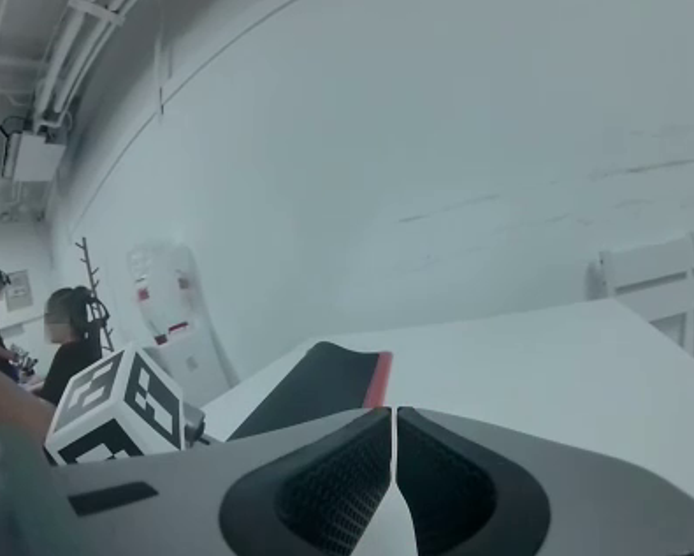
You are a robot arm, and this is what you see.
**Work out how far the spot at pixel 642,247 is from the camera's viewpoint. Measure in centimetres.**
45.0 cm.

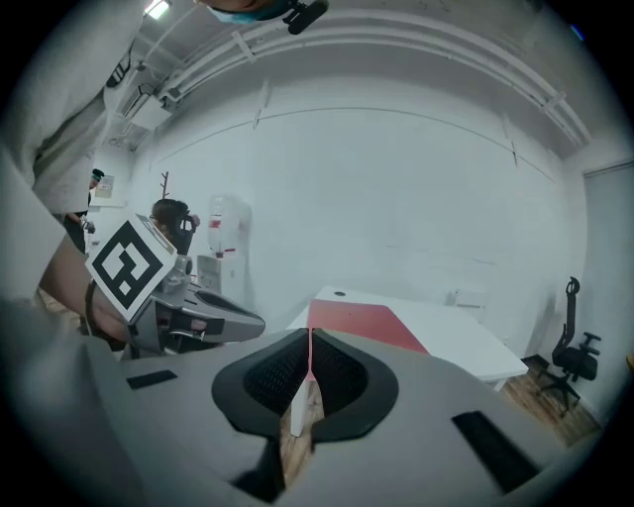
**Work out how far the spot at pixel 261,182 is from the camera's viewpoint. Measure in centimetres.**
113.7 cm.

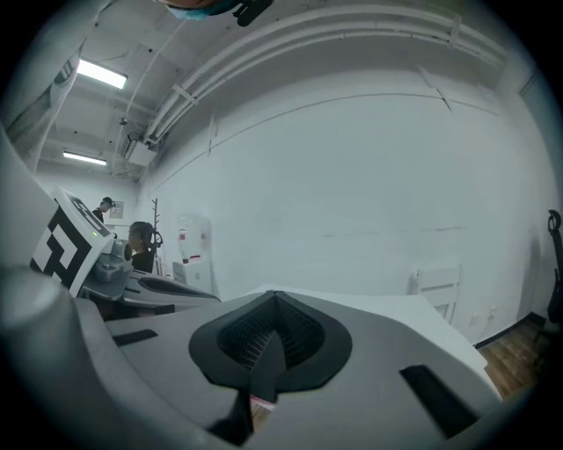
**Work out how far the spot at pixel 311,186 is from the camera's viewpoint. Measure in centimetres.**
86.4 cm.

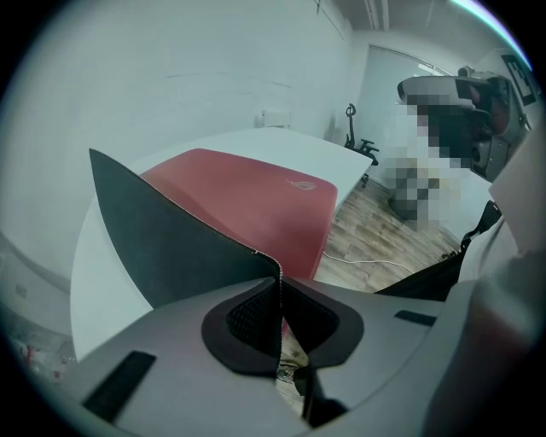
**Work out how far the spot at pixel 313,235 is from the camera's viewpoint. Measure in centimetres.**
14.8 cm.

